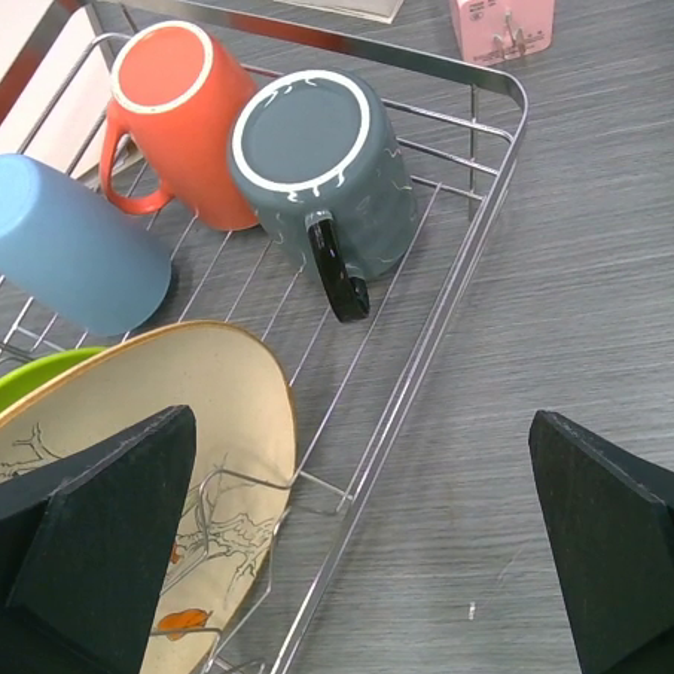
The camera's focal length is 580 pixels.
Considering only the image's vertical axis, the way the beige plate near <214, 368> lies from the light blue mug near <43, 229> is down.
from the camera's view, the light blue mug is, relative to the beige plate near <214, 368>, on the left.
